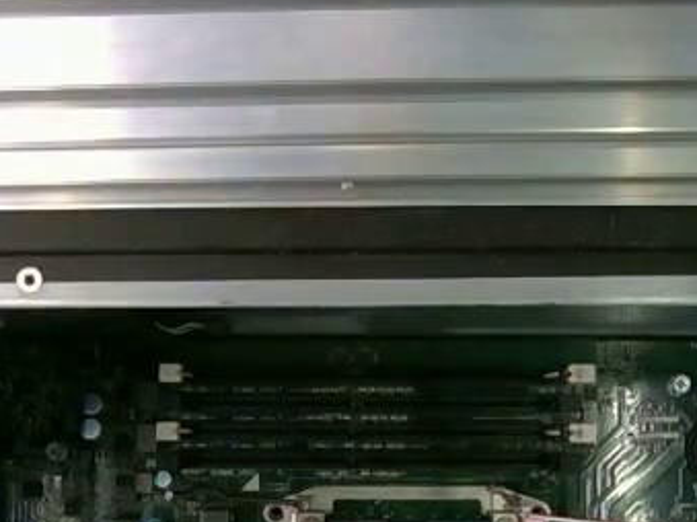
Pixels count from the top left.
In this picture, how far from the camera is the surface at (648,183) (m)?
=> approximately 0.330 metres
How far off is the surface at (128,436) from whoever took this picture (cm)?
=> approximately 29.1 centimetres
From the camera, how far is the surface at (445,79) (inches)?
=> approximately 13.4 inches
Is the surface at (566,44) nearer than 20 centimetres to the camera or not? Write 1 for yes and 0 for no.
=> 0
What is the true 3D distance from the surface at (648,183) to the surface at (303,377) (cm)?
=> approximately 15.7 centimetres
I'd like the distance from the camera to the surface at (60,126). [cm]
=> approximately 33.9 centimetres
